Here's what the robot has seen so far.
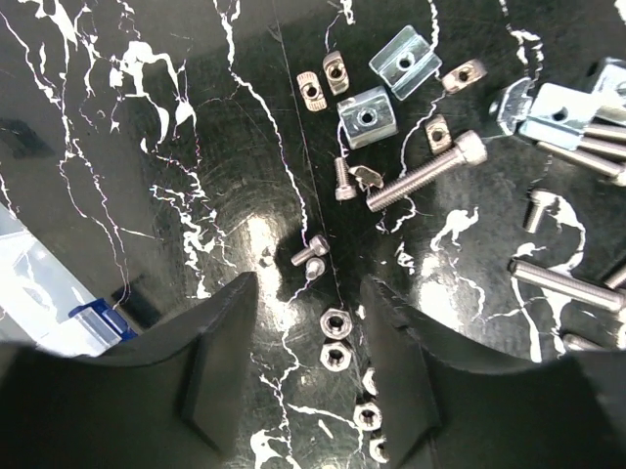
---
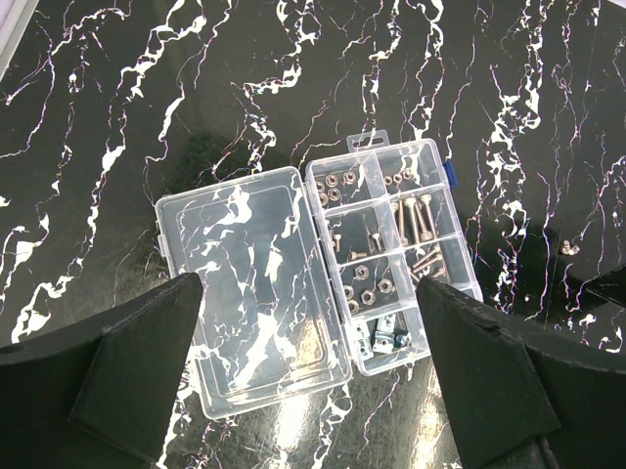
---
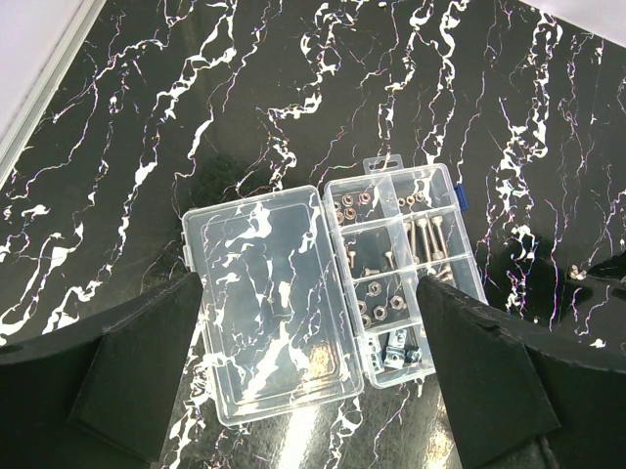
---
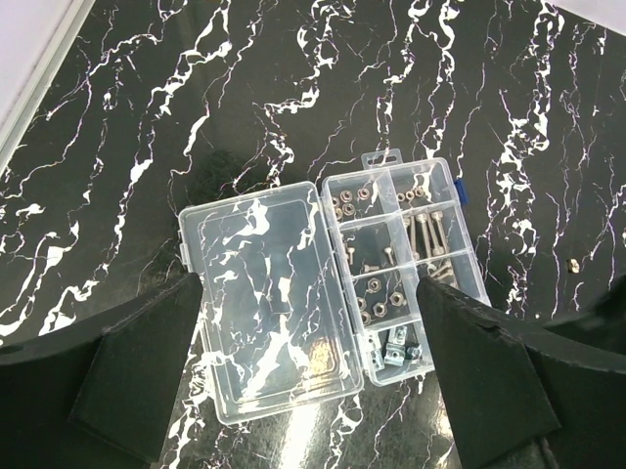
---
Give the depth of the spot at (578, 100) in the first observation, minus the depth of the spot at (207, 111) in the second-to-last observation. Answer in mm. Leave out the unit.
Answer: -272
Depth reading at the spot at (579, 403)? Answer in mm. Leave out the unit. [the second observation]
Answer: 62
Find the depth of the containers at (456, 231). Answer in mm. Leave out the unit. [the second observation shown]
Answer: 368
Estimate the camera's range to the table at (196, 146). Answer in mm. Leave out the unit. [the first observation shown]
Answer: 166
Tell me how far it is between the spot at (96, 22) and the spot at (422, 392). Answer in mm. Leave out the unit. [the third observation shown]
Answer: 517
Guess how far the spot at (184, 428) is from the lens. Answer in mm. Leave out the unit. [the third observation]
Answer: 341
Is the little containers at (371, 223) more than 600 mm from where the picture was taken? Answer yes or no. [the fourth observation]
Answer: no
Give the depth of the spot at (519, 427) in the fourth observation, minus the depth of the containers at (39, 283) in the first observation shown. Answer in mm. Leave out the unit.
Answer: -112
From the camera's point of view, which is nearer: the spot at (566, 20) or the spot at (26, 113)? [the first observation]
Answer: spot at (566, 20)
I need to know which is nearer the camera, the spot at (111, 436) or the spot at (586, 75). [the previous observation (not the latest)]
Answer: spot at (111, 436)
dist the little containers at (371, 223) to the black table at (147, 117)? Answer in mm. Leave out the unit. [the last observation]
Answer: 254
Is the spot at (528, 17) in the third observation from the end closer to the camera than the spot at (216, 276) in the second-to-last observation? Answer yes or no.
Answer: no
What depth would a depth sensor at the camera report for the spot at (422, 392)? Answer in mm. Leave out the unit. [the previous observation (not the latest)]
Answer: 385
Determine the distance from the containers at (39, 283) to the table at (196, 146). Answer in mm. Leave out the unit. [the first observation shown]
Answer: 111
